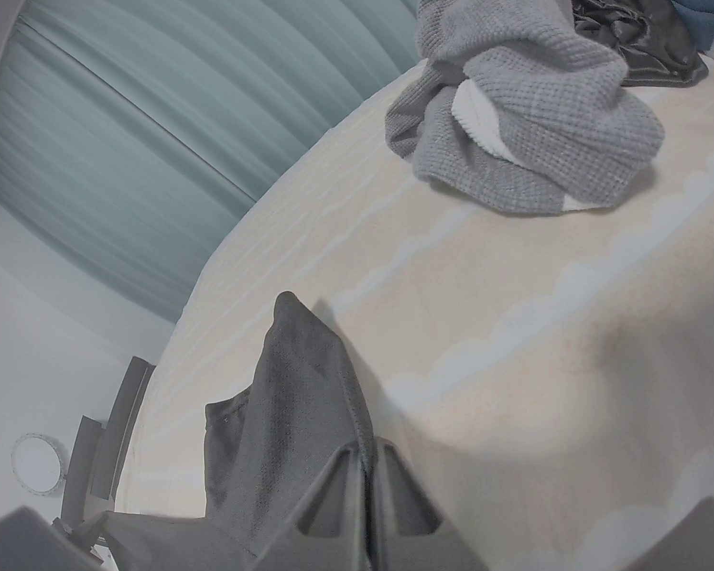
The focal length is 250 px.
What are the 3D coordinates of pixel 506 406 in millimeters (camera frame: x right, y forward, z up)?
(49, 68, -39)

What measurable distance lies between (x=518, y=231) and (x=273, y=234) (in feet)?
1.26

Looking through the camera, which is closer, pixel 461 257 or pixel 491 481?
pixel 491 481

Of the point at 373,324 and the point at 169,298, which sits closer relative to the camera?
the point at 373,324

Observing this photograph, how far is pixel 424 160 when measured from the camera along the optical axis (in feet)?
0.45

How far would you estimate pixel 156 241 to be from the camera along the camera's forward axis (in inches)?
58.17

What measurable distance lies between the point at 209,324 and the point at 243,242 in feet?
0.92

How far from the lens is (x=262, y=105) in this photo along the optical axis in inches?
39.99

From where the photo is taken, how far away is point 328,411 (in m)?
0.11

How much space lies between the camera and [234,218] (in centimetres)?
141.0

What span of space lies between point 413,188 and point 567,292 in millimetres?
135

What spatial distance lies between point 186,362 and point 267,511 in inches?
16.59

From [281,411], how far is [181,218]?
174.6 cm

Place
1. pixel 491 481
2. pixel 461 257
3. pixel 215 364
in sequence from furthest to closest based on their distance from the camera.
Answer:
1. pixel 215 364
2. pixel 461 257
3. pixel 491 481

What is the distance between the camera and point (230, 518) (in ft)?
0.32

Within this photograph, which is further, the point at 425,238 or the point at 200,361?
the point at 200,361

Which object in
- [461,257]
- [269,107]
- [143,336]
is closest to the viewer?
[461,257]

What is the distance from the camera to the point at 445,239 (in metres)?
0.13

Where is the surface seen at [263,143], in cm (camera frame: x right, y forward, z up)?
(-47.0, 113.7, 72.7)

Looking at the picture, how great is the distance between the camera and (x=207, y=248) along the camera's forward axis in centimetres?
155.0

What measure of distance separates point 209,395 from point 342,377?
219 millimetres

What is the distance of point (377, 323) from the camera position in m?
0.13

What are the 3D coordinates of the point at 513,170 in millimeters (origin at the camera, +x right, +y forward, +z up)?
(72, 100, 55)
